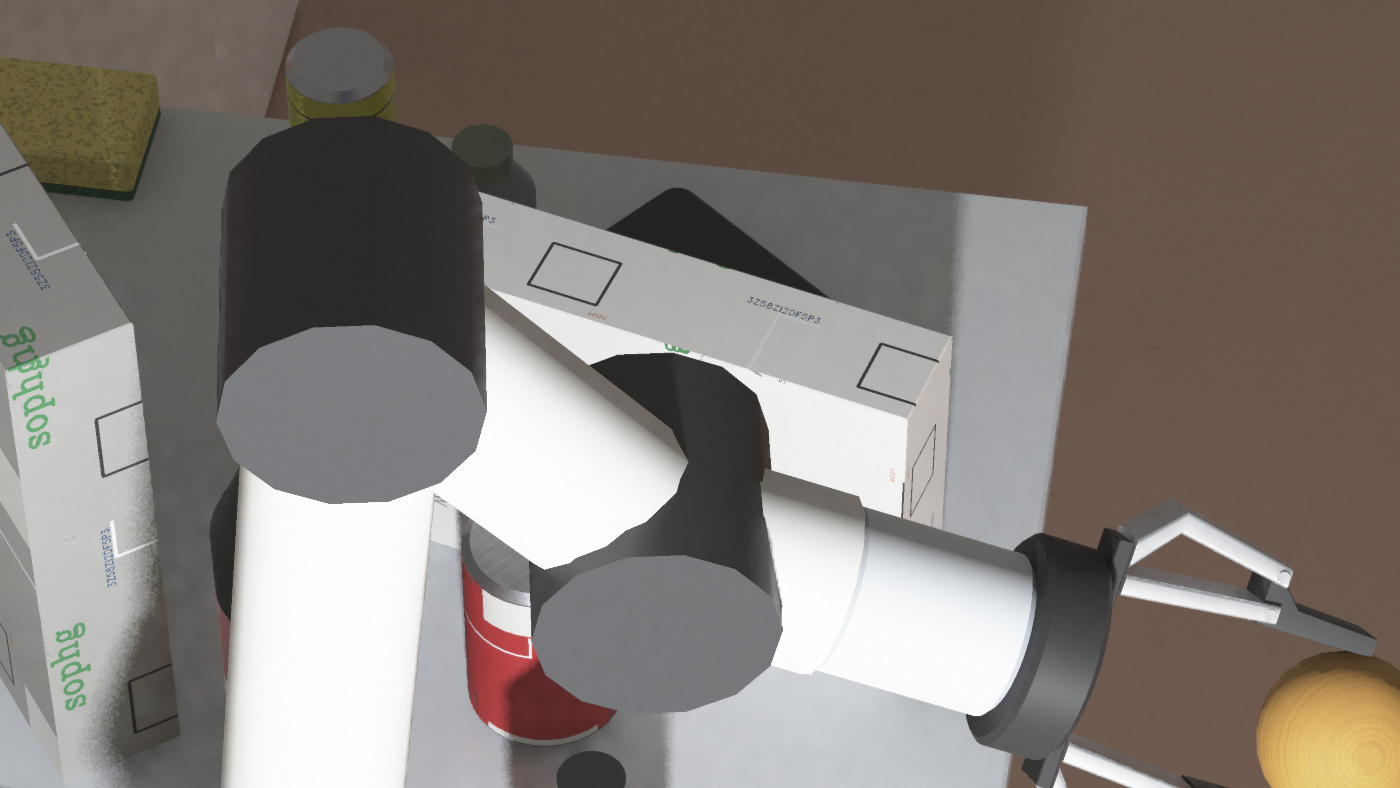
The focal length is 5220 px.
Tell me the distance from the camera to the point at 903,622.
That's 1.90m.
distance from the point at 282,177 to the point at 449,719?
Approximately 0.73m.
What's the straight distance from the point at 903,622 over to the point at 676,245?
Best guess: 0.77m.
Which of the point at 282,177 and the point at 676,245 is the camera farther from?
The farther one is the point at 676,245.
